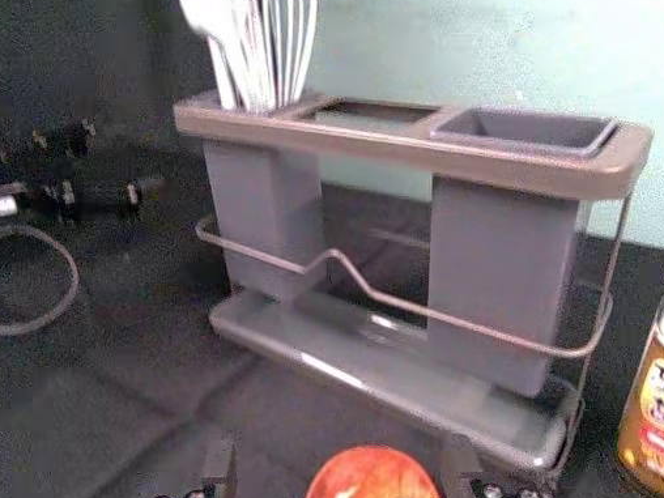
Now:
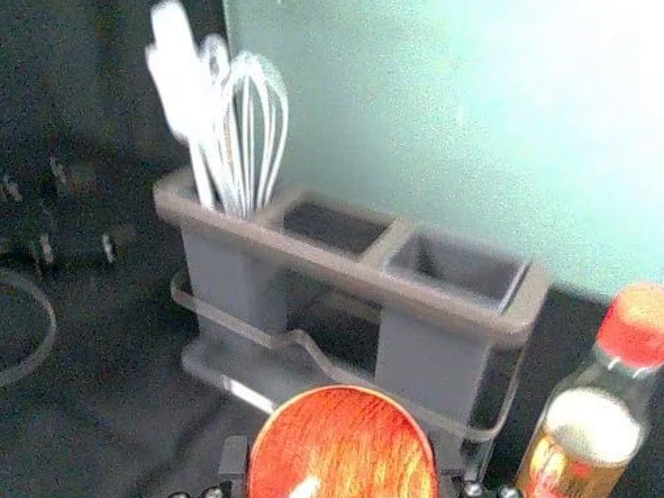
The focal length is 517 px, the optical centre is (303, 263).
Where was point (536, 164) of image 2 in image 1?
hidden
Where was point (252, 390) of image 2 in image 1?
[288, 345]
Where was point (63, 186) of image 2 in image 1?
[93, 141]
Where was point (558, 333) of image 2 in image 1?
[655, 288]
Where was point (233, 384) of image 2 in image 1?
[269, 344]
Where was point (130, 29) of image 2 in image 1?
[176, 34]
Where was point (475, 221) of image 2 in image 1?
hidden
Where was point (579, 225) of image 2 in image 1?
out of view
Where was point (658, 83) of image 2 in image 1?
out of view
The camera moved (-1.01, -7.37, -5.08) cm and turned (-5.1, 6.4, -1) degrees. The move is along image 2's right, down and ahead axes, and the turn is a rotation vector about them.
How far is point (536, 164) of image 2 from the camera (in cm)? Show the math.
Same point in image 1: hidden, so can't triangulate
Depth ≈ 74.4 cm
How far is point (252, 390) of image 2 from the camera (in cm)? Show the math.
Same point in image 1: (288, 345)
Lens distortion: small
Corrected for the turn = (288, 345) rotated by (5.1, -6.4, 1) degrees = (229, 298)
Disparity in y = 298 - 390 = -92 px
Pixels from centre = 298 - 263 = 35 px
Depth = (focal length * move down - pixels from centre * move ahead) / disparity = (517 * (-7.37) - 35 * (-5.08)) / (-92) = (-3810.29 - (-177.8)) / (-92) = -3632.49 / (-92) = 39.5 cm
